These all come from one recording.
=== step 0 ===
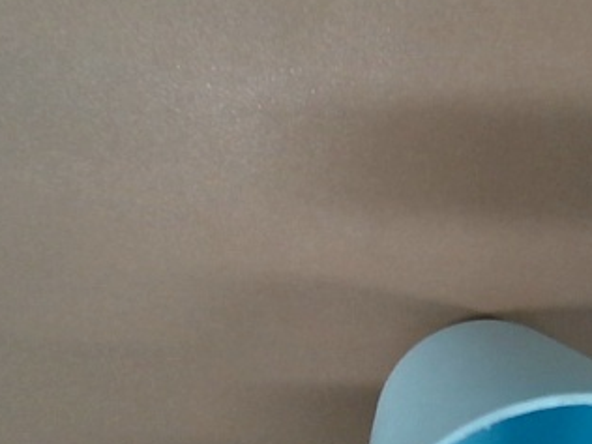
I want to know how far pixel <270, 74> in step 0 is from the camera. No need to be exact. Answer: Around 20 centimetres
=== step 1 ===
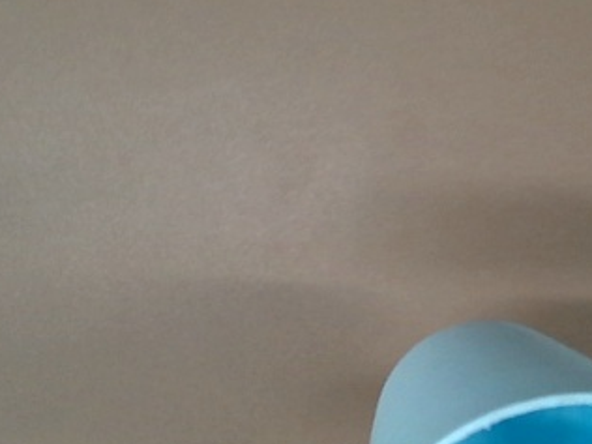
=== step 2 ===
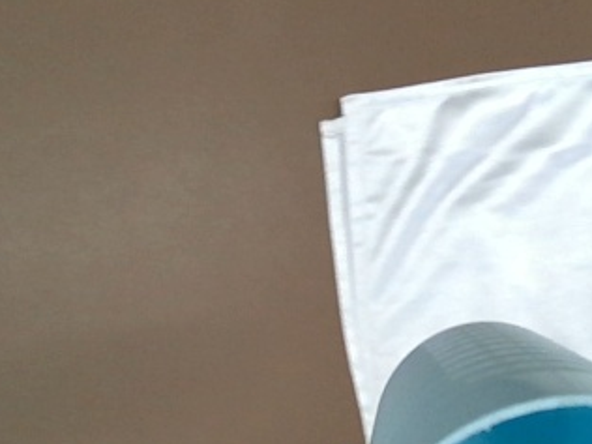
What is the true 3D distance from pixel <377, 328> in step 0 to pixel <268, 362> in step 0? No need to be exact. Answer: Around 3 centimetres
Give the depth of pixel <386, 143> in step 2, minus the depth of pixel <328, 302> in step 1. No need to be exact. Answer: 23 centimetres
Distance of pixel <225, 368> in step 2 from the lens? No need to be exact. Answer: Around 54 centimetres
